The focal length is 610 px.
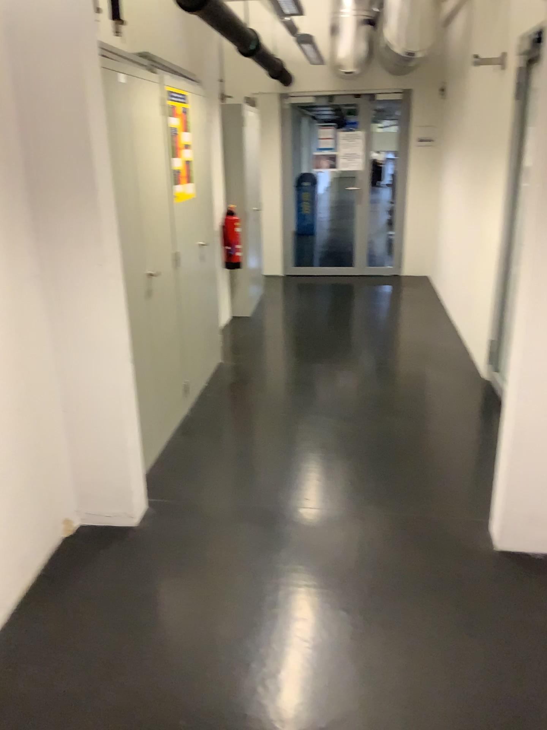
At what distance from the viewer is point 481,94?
14.0 feet

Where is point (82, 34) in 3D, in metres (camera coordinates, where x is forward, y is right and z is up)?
(2.04, -0.64, 1.08)

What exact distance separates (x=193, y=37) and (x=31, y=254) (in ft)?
9.03

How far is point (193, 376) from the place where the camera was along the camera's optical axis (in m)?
3.94

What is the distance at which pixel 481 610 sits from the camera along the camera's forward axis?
2.13 metres

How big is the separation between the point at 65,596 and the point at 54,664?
0.31 meters

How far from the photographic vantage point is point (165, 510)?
8.97ft

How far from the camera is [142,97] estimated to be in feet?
9.49

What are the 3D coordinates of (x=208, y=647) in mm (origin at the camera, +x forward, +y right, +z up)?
(2018, -214, -966)

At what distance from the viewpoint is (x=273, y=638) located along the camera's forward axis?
2.04 m

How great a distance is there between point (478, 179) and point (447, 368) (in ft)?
4.49

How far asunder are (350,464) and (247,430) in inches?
26.8

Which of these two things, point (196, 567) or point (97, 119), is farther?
point (196, 567)

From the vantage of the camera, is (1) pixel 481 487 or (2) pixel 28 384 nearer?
(2) pixel 28 384

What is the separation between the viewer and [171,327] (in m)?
3.41

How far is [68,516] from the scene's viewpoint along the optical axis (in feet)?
8.58

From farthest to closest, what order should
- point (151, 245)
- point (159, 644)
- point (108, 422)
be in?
1. point (151, 245)
2. point (108, 422)
3. point (159, 644)

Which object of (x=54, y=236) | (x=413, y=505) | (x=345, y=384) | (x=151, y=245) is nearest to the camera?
(x=54, y=236)

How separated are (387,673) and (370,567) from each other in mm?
487

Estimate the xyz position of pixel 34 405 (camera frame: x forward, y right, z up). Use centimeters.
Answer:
(231, -91, -18)

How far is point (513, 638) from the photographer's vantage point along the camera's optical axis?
201 cm

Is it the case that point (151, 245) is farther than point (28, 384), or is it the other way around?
point (151, 245)

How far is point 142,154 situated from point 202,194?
115cm
